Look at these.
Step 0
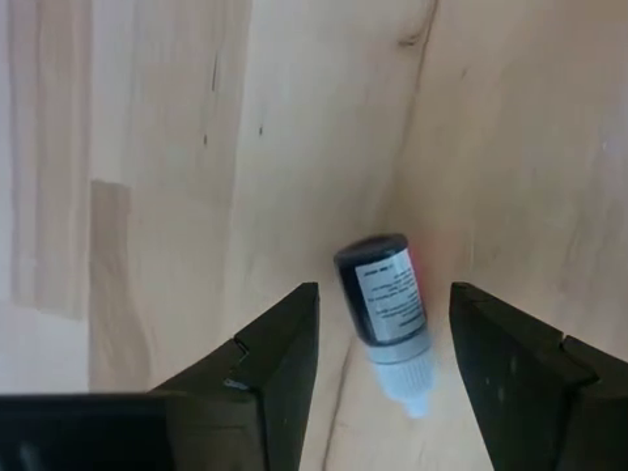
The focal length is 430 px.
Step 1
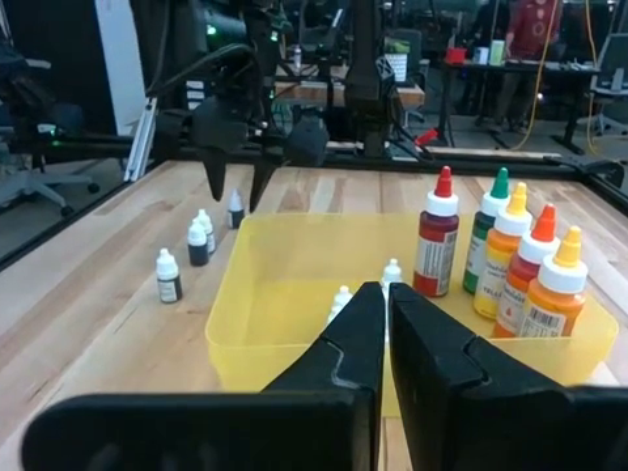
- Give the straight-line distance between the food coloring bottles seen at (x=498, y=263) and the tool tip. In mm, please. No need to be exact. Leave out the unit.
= 262
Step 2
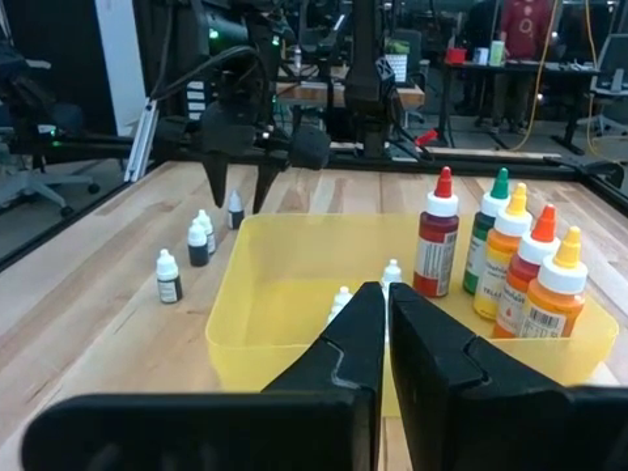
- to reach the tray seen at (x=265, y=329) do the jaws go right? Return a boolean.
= false
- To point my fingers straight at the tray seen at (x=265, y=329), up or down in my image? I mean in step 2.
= down
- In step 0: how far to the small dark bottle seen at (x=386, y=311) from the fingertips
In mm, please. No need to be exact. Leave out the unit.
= 8
